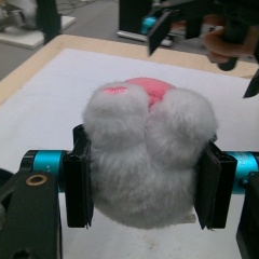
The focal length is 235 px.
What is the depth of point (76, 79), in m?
0.51
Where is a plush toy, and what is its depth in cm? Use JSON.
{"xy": [147, 157], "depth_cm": 8.3}
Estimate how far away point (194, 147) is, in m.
0.08
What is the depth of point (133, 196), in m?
0.08
